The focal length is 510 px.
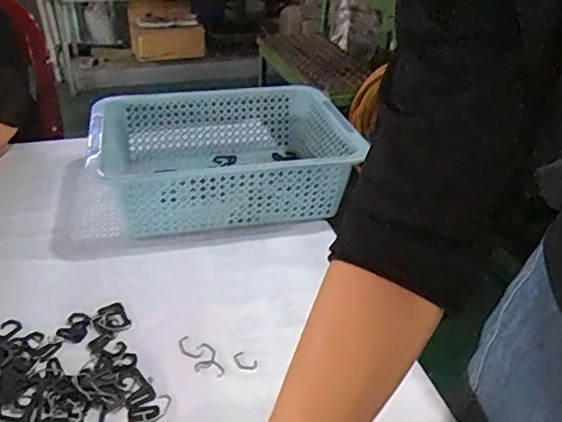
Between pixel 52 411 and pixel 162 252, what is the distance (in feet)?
0.87

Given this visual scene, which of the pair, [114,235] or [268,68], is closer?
[114,235]

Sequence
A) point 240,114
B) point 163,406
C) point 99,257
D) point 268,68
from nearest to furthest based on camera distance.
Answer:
point 163,406, point 99,257, point 240,114, point 268,68

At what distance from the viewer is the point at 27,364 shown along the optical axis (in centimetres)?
52.1

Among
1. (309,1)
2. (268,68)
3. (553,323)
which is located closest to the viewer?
(553,323)

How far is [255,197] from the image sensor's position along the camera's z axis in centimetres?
72.2

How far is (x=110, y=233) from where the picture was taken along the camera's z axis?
734 millimetres

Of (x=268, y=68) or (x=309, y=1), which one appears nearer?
(x=268, y=68)

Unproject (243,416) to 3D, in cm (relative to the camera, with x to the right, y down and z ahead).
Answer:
(-3.6, 19.8, 49.4)

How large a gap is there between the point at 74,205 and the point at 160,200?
0.18 meters

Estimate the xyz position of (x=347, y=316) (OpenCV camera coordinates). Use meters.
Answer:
(0.042, 0.067, 0.330)

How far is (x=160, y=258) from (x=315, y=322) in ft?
1.31

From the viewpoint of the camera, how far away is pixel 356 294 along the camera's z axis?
1.084 ft

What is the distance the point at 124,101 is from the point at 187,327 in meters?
0.45

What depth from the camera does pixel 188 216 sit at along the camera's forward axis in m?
0.72

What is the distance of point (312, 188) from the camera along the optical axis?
28.94 inches

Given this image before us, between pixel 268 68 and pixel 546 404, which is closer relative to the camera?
pixel 546 404

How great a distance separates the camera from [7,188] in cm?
81.8

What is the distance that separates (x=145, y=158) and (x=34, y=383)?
486mm

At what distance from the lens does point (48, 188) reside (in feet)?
2.71

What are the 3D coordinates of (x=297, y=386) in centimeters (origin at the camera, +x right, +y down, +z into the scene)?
(1.1, 11.1, 32.6)

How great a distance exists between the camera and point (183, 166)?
0.92 metres

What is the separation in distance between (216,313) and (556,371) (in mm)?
349
